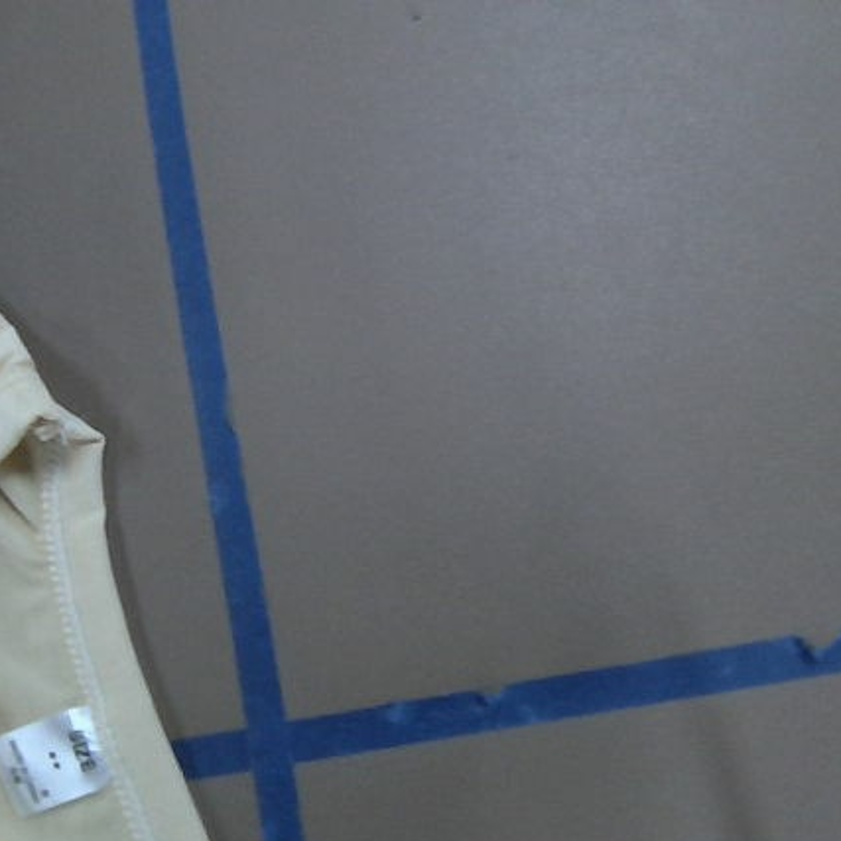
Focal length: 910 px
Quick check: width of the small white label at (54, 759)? ~1.0 in
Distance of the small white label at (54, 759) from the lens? ~8.7 in
